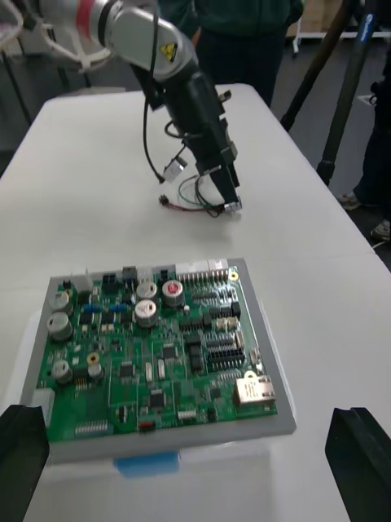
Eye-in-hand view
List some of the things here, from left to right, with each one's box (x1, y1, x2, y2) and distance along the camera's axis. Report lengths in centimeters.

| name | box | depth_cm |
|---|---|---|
| green circuit board | [37, 267, 277, 442] | 24.3 |
| blue tape | [113, 452, 179, 478] | 25.0 |
| black tripod | [281, 0, 391, 185] | 85.6 |
| blue tape | [359, 14, 374, 42] | 83.5 |

